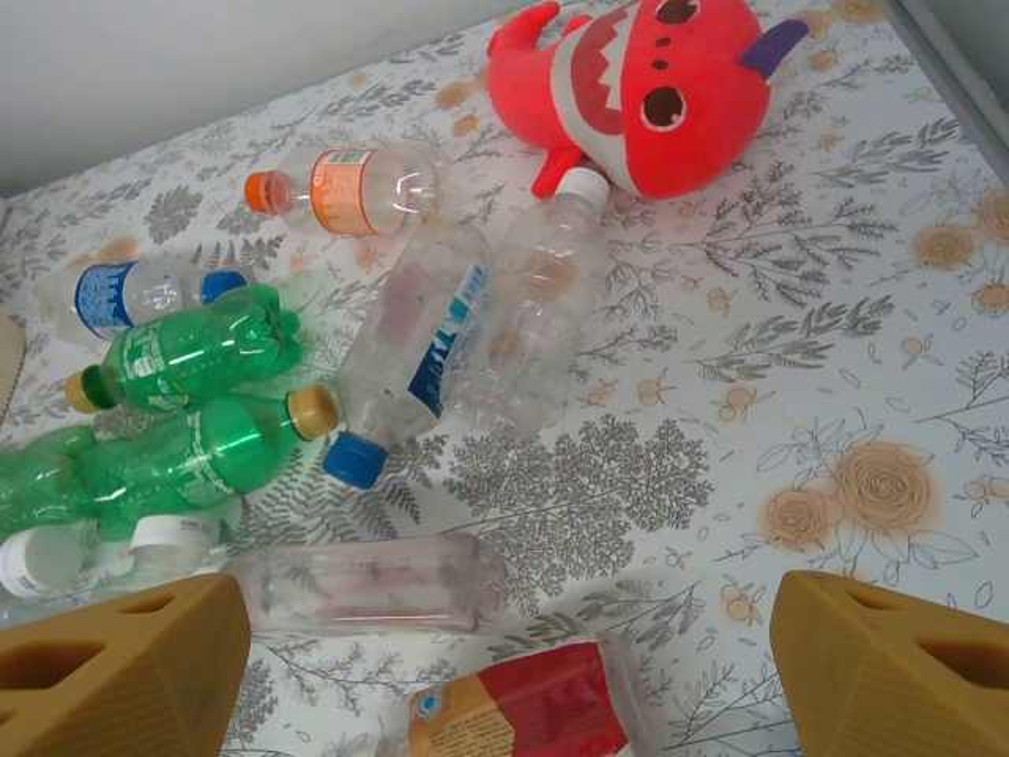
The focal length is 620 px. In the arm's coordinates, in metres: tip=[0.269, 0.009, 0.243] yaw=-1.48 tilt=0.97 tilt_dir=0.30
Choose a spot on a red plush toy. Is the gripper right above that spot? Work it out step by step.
Red plush toy: at (653, 90)
Spot straight below the gripper: (649, 666)
Offset right in the picture: about 0.040 m
Offset up in the picture: about 0.275 m
Picture right, in the arm's axes = (cos(yaw), sin(yaw)) = (cos(-1.48), sin(-1.48)) = (0.091, -0.996)
Picture up, in the arm's axes = (-sin(yaw), cos(yaw)) = (0.996, 0.091)
Move = offset right * picture right + offset up * picture up = 0.040 * (0.091, -0.996) + 0.275 * (0.996, 0.091) = (0.278, -0.015) m
Target = tip + move = (0.269, 0.009) + (0.278, -0.015) = (0.547, -0.006) m
Distance to move = sqrt(0.278^2 + (-0.015)^2) = 0.278 m
Lined up (within 0.02 m)? 0.278 >= 0.02, so no
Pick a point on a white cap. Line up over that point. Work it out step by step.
White cap: at (40, 559)
Spot straight below the gripper: (649, 666)
Offset right in the picture: about -0.342 m
Offset up in the picture: about 0.060 m
Picture right, in the arm's axes = (cos(yaw), sin(yaw)) = (cos(-1.48), sin(-1.48)) = (0.091, -0.996)
Picture up, in the arm's axes = (-sin(yaw), cos(yaw)) = (0.996, 0.091)
Move = offset right * picture right + offset up * picture up = -0.342 * (0.091, -0.996) + 0.060 * (0.996, 0.091) = (0.029, 0.346) m
Target = tip + move = (0.269, 0.009) + (0.029, 0.346) = (0.298, 0.355) m
Distance to move = sqrt(0.029^2 + 0.346^2) = 0.347 m
Lined up already (within 0.02 m)? 0.347 >= 0.02, so no
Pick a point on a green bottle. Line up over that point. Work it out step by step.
Green bottle: at (183, 358)
Spot straight below the gripper: (649, 666)
Offset right in the picture: about -0.260 m
Offset up in the picture: about 0.175 m
Picture right, in the arm's axes = (cos(yaw), sin(yaw)) = (cos(-1.48), sin(-1.48)) = (0.091, -0.996)
Picture up, in the arm's axes = (-sin(yaw), cos(yaw)) = (0.996, 0.091)
Move = offset right * picture right + offset up * picture up = -0.260 * (0.091, -0.996) + 0.175 * (0.996, 0.091) = (0.151, 0.275) m
Target = tip + move = (0.269, 0.009) + (0.151, 0.275) = (0.420, 0.284) m
Distance to move = sqrt(0.151^2 + 0.275^2) = 0.314 m
Lined up already (within 0.02 m)? 0.314 >= 0.02, so no
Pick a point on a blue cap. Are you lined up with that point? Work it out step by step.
Blue cap: at (355, 461)
Spot straight below the gripper: (649, 666)
Offset right in the picture: about -0.140 m
Offset up in the picture: about 0.101 m
Picture right, in the arm's axes = (cos(yaw), sin(yaw)) = (cos(-1.48), sin(-1.48)) = (0.091, -0.996)
Picture up, in the arm's axes = (-sin(yaw), cos(yaw)) = (0.996, 0.091)
Move = offset right * picture right + offset up * picture up = -0.140 * (0.091, -0.996) + 0.101 * (0.996, 0.091) = (0.088, 0.149) m
Target = tip + move = (0.269, 0.009) + (0.088, 0.149) = (0.357, 0.158) m
Distance to move = sqrt(0.088^2 + 0.149^2) = 0.173 m
Lined up (within 0.02 m)? 0.173 >= 0.02, so no
